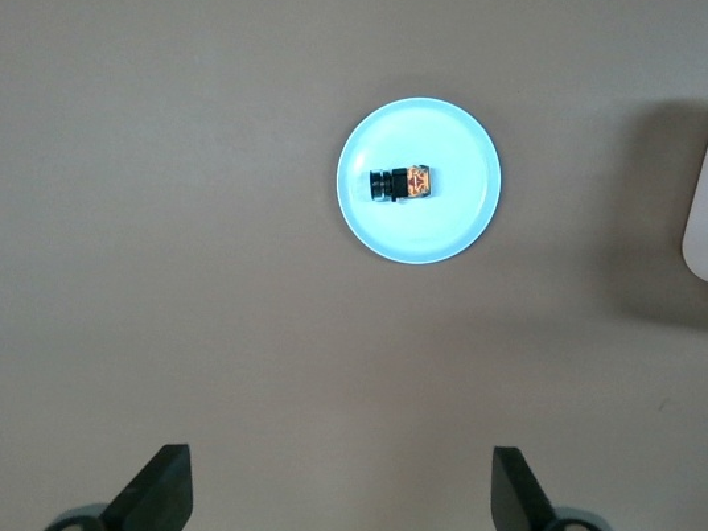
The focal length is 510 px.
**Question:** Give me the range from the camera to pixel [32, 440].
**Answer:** That's 27.1 in.

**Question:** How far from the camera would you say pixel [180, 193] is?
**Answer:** The camera is 24.6 in from pixel [180, 193].

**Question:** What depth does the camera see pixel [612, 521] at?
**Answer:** Pixel [612, 521] sits about 25.3 in away.

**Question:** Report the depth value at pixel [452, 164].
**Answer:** Roughly 23.2 in from the viewpoint.

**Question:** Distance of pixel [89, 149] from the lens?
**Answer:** Somewhere near 24.6 in.

